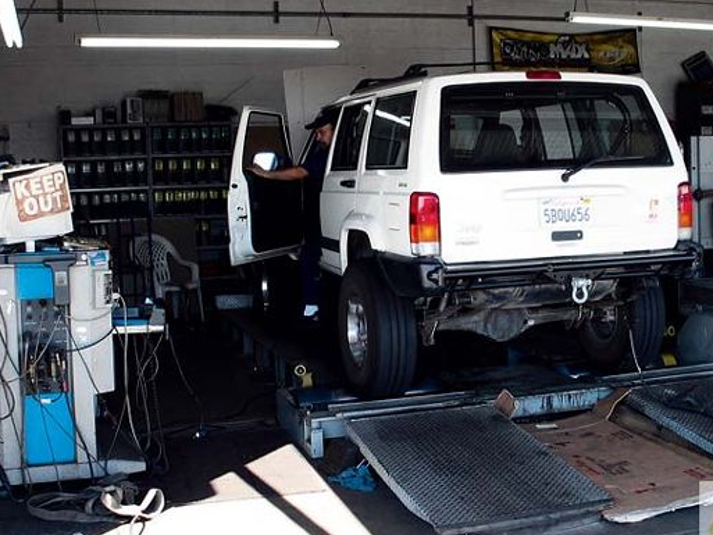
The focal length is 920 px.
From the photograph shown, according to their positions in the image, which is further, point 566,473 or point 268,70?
point 268,70

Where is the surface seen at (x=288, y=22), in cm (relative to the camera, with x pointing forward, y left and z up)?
(1253, 93, 335)

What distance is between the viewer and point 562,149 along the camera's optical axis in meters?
5.41

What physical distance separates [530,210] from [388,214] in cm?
85

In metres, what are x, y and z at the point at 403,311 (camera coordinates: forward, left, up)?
(5.50, -0.28, -0.27)

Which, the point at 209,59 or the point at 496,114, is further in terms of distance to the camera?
the point at 209,59

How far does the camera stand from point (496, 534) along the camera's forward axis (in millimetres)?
4332

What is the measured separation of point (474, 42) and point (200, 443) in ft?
29.7

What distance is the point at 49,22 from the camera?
1162 cm

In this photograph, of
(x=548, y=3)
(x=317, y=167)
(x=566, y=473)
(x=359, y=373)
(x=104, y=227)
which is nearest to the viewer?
(x=566, y=473)

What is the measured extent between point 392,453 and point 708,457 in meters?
1.78

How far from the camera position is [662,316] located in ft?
20.2

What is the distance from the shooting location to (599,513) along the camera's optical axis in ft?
14.7

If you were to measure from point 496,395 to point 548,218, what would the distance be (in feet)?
4.08

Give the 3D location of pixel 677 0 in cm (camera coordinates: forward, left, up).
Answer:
(1461, -511, 425)

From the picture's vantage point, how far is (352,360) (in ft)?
19.5

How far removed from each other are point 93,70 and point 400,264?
311 inches

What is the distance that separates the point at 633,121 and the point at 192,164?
7239mm

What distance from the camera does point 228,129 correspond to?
38.5ft

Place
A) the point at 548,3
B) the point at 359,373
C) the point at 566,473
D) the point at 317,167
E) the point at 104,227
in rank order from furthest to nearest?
1. the point at 548,3
2. the point at 104,227
3. the point at 317,167
4. the point at 359,373
5. the point at 566,473

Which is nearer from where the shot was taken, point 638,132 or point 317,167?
point 638,132

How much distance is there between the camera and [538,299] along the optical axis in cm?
563

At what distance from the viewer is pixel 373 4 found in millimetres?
12902
